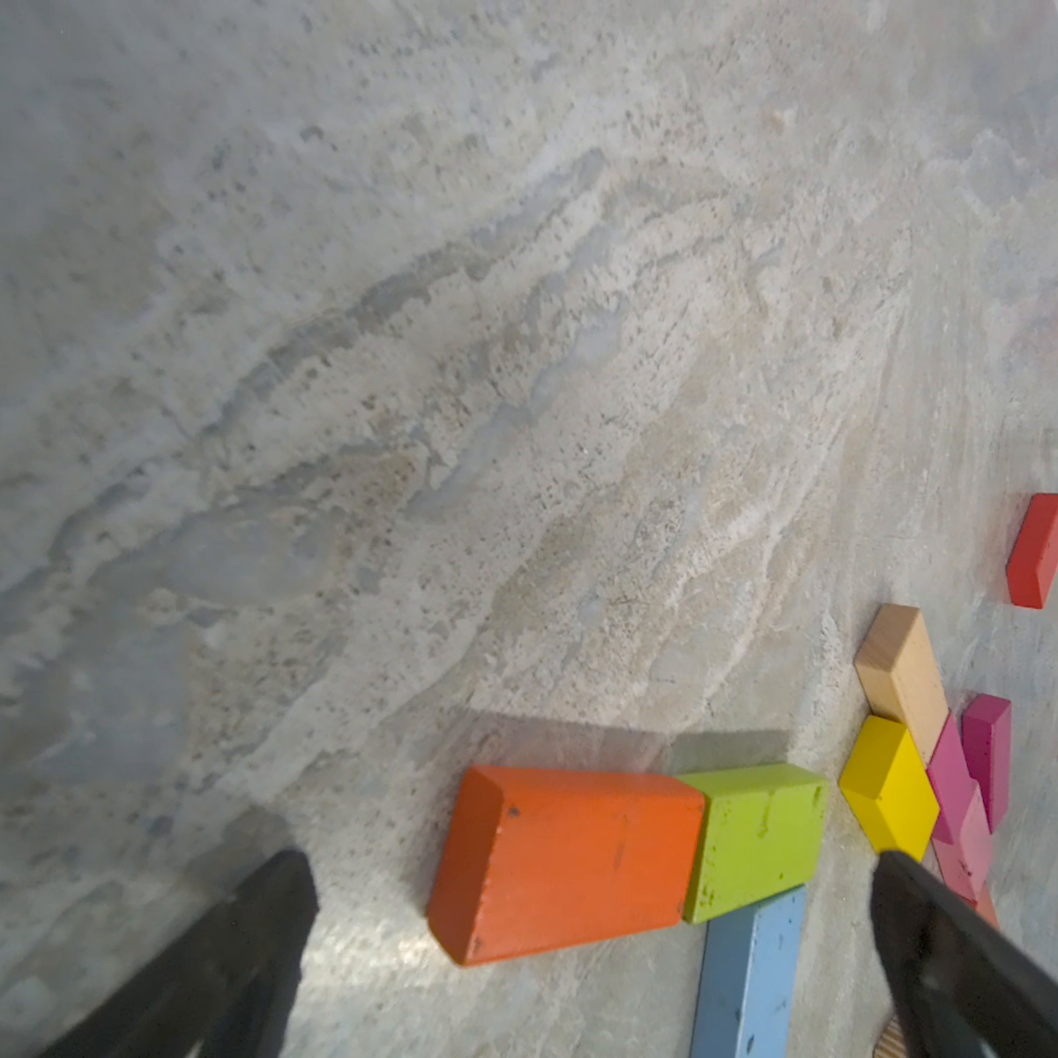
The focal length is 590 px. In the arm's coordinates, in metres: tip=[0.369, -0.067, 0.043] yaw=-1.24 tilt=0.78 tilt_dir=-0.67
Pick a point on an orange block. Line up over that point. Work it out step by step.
Orange block: at (564, 860)
Where the gripper would land: (536, 829)
Gap right in the picture ≈ 0.007 m
Gap up in the picture ≈ -0.008 m
Picture right, in the arm's axes = (cos(yaw), sin(yaw)) = (cos(-1.24), sin(-1.24)) = (0.325, -0.946)
Picture up, in the arm's axes = (-sin(yaw), cos(yaw)) = (0.946, 0.325)
Move = gap right · picture right + gap up · picture up = 0.007 · (0.325, -0.946) + (-0.008) · (0.946, 0.325) = (-0.005, -0.009) m
New position = tip + move = (0.369, -0.067) + (-0.005, -0.009) = (0.364, -0.076) m
Distance to move = √((-0.005)² + (-0.009)²) = 0.010 m
Lined up to begin with (within 0.02 m)? 0.010 < 0.02, so yes
